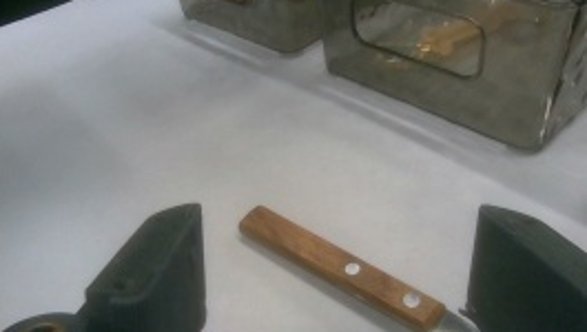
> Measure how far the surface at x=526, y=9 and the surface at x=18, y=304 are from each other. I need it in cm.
around 25.4cm
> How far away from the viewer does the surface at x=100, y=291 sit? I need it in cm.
around 6.7cm
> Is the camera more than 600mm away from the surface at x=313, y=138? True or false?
false
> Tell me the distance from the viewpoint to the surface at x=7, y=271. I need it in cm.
around 23.2cm
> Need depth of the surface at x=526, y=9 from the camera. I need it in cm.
around 20.1cm
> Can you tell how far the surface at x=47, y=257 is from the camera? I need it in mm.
around 234mm
